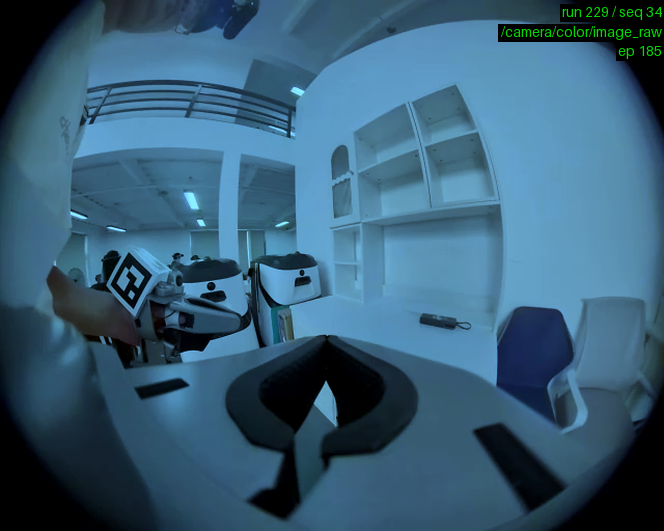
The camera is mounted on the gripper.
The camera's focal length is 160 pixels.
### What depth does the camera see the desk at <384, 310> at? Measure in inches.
32.7 inches

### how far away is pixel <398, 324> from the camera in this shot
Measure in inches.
26.2 inches

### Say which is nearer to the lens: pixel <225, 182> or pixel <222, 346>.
Pixel <222, 346>

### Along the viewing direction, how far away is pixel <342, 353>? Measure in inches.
3.5 inches

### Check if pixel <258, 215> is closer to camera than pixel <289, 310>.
No

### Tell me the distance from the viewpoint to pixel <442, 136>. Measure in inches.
26.2 inches

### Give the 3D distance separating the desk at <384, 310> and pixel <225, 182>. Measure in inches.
81.3 inches

